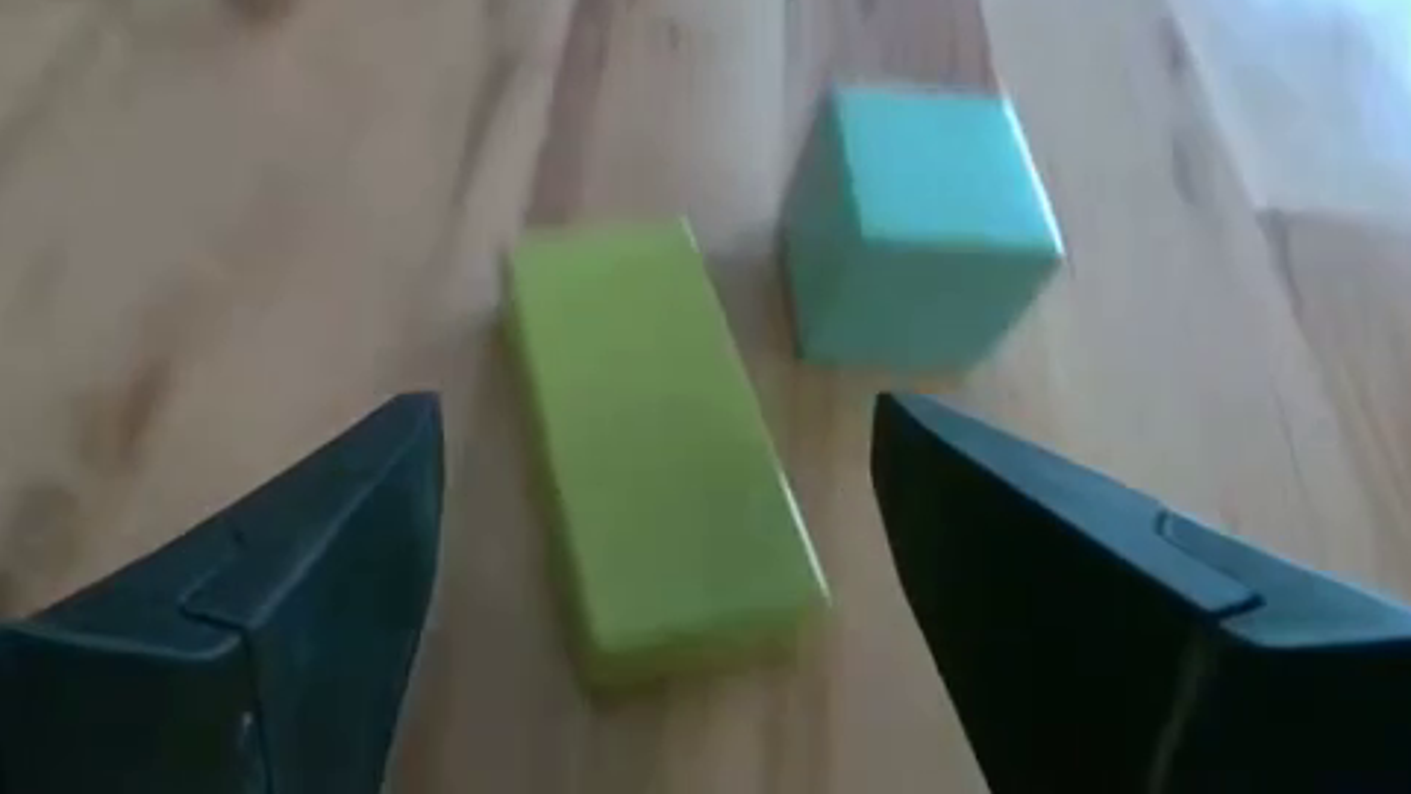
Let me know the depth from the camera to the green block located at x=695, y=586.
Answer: roughly 11.0 cm
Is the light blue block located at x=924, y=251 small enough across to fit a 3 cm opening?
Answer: nope
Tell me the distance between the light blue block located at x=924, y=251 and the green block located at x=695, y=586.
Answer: roughly 5.4 cm
